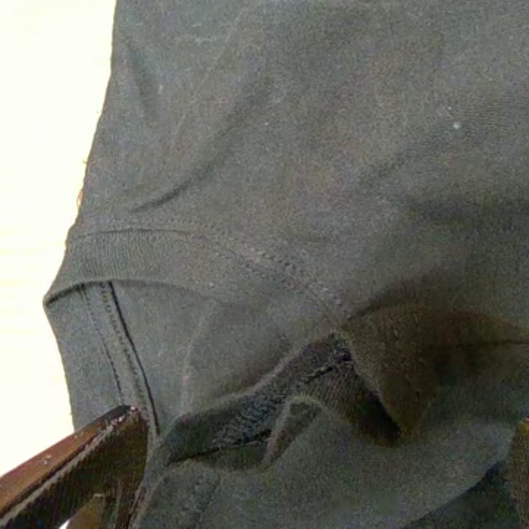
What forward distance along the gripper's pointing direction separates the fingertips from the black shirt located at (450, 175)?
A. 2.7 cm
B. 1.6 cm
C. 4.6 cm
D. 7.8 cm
D.
